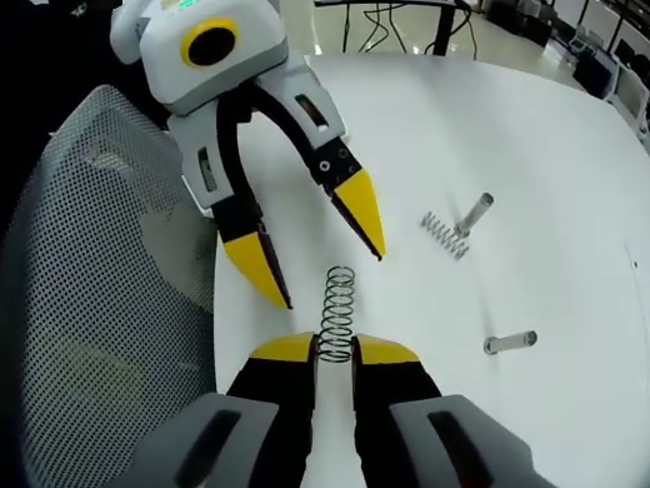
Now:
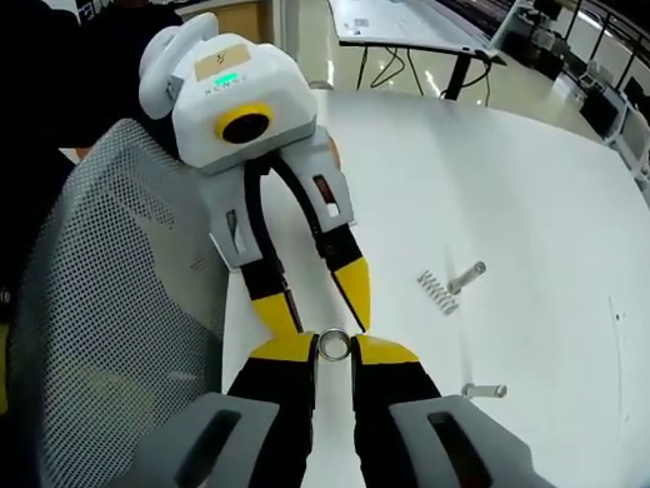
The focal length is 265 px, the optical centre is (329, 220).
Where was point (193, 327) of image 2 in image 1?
[181, 296]
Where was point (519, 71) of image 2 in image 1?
[508, 40]
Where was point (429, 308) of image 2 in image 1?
[437, 254]
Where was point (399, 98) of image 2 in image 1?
[384, 55]
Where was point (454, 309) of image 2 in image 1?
[464, 253]
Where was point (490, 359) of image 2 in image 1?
[511, 308]
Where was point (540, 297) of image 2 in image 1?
[555, 239]
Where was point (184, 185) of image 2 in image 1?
[165, 148]
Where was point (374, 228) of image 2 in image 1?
hidden
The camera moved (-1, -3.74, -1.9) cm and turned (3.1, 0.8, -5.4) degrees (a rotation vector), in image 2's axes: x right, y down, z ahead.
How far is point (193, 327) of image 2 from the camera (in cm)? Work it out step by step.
In image 1: (181, 296)
Lens distortion: too large to triangulate
Depth by eye ≈ 21.6 cm
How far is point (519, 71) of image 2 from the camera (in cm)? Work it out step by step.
In image 1: (508, 40)
Lens distortion: too large to triangulate
Depth by eye ≈ 282.3 cm
